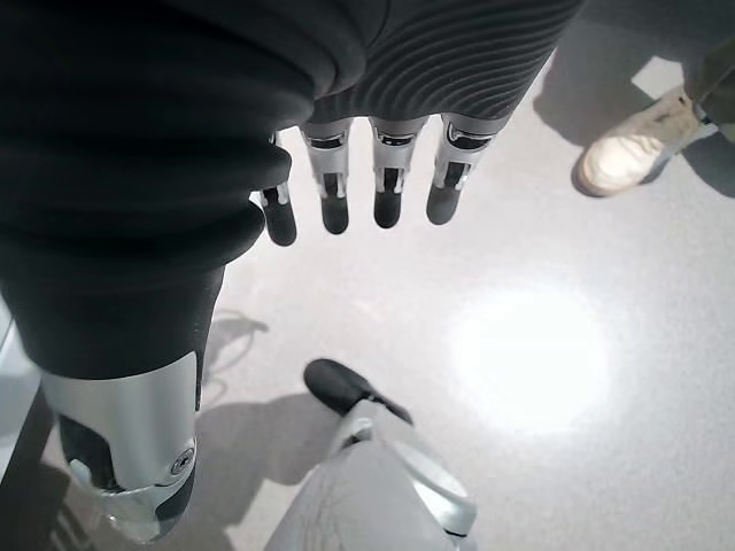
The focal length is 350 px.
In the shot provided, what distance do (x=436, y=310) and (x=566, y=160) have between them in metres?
0.345

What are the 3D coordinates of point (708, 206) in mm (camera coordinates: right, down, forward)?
(555, -121, 561)

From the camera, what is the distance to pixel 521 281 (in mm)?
570

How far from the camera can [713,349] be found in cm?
51.8

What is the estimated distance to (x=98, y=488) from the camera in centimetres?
6.3

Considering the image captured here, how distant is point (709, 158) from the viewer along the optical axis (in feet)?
1.889

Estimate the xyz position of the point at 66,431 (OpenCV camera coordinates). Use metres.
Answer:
(-0.048, 0.024, 0.057)

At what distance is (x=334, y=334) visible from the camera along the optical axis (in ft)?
1.926

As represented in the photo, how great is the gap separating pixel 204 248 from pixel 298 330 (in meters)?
0.559

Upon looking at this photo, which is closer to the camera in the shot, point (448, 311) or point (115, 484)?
point (115, 484)

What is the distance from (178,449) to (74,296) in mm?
39

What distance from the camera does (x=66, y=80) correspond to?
0.036 meters

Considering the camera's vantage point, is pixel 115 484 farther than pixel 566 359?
No

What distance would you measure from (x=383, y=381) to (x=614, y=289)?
391 millimetres

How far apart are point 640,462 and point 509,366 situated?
21.4cm

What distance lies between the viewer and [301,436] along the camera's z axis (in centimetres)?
56.2

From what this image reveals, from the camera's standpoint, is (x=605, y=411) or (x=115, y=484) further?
(x=605, y=411)

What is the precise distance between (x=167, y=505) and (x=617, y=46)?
0.896 meters

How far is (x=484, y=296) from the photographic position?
57.2 centimetres

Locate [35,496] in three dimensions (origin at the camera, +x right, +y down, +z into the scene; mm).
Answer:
(-508, 334, 539)

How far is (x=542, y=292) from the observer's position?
563 millimetres
